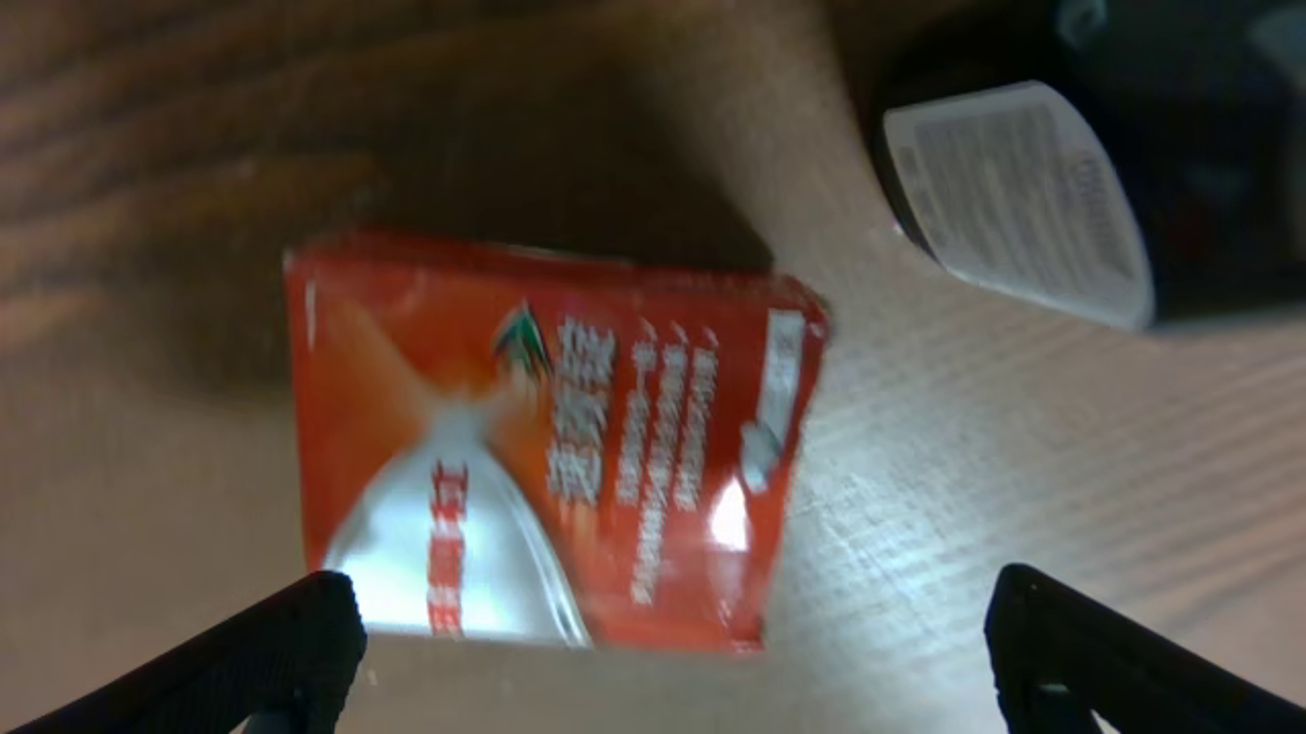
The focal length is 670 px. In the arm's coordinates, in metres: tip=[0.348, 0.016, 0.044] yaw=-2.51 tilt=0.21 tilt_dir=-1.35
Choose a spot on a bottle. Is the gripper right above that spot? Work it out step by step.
Bottle: pixel (1090, 121)
Where the gripper would land: (643, 539)
Error right in the picture ≈ 0.049 m
Error up in the picture ≈ 0.066 m
Picture right, in the arm's axes = (cos(yaw), sin(yaw)) = (cos(-2.51), sin(-2.51)) = (-0.807, -0.590)
Picture up, in the arm's axes = (-sin(yaw), cos(yaw)) = (0.590, -0.807)
Move = error right × picture right + error up × picture up = 0.049 × (-0.807, -0.590) + 0.066 × (0.590, -0.807) = (-0.001, -0.082) m
Goal = tip + move = (0.348, 0.016) + (-0.001, -0.082) = (0.347, -0.066) m
Length of the move = √((-0.001)² + (-0.082)²) = 0.082 m
Lined up (within 0.02 m)? 0.082 ≥ 0.02, so no
